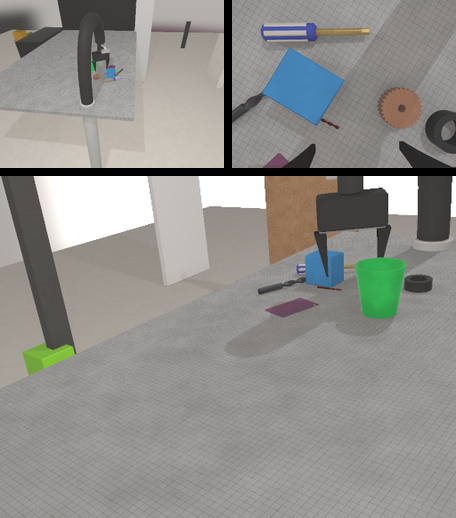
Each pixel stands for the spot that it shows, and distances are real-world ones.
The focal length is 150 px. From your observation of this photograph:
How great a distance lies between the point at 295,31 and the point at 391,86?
0.137 m

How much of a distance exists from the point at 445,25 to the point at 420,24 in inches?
1.36

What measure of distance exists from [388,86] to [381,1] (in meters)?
0.111

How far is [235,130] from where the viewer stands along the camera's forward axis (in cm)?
19.8

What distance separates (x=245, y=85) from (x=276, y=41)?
7.1cm

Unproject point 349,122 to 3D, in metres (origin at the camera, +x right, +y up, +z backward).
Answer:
(0.008, -0.051, -0.200)

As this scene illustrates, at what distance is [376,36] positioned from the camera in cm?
19.9

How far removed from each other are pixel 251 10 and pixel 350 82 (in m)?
0.160

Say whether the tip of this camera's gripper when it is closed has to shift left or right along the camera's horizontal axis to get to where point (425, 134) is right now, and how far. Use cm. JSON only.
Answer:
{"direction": "right", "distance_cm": 9.4}

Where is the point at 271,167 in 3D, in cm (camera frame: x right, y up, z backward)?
(-9.5, -11.0, -19.8)

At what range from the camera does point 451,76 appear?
7.92 inches

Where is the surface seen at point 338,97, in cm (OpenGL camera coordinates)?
(-0.7, -1.8, -19.9)

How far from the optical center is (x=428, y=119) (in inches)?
7.88

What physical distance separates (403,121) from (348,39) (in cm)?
12.4

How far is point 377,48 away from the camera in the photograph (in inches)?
7.84

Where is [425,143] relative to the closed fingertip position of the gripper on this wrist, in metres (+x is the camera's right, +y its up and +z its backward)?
(0.094, -0.011, -0.037)

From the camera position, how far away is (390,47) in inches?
7.85

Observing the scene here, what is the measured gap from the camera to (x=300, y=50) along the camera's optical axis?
0.648 feet

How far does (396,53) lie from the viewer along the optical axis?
20.0cm

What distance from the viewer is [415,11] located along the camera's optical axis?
0.199m

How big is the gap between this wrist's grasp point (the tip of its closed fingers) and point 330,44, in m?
0.128
